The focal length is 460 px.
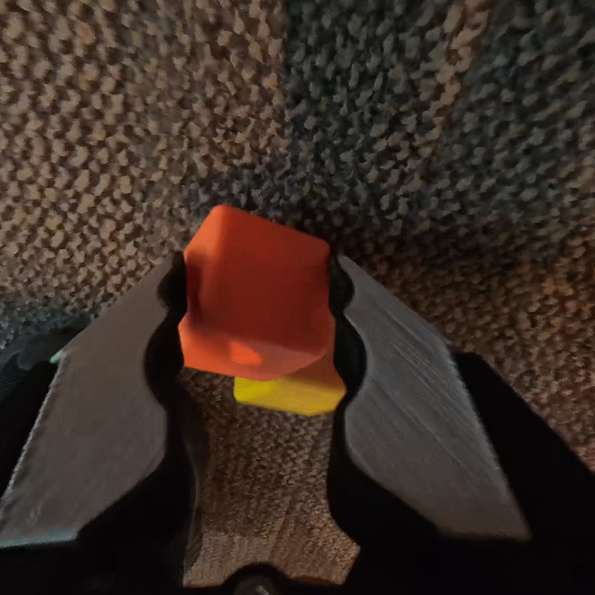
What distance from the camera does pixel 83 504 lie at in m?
0.06

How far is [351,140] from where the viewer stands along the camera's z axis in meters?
0.16

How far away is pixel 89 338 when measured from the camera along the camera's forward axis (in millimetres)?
94

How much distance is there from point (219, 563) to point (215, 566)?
0.01m

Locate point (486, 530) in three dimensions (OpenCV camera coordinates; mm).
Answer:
(25, 32, 65)

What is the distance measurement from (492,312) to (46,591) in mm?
203

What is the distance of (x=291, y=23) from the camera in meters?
0.14

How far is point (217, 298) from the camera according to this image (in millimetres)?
136

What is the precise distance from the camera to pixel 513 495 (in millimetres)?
70

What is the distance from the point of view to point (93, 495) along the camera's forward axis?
2.51 inches

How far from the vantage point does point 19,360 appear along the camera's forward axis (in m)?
0.21

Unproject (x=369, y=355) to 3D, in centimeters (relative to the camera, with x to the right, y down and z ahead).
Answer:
(1.4, 1.2, 9.6)

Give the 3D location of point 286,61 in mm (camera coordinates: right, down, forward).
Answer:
(-5, -74, 147)

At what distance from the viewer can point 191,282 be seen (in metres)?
0.14
